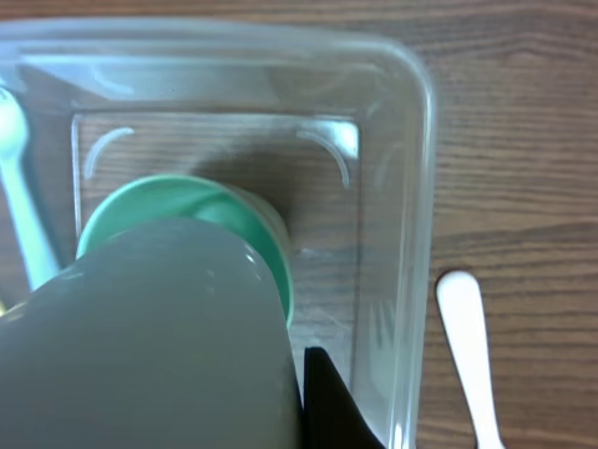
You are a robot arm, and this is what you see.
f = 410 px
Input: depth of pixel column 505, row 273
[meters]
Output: Estimated at 0.217 meters.
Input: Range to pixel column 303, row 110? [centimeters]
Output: Pixel column 303, row 110 sits about 21.1 centimeters away.
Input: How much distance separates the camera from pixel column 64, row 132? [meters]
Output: The camera is 0.222 meters from pixel column 64, row 132.
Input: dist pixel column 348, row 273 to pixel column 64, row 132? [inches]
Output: About 7.0 inches.
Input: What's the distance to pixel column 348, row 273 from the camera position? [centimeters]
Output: It's 22.3 centimeters away.
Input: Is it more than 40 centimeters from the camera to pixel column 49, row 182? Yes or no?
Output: No.
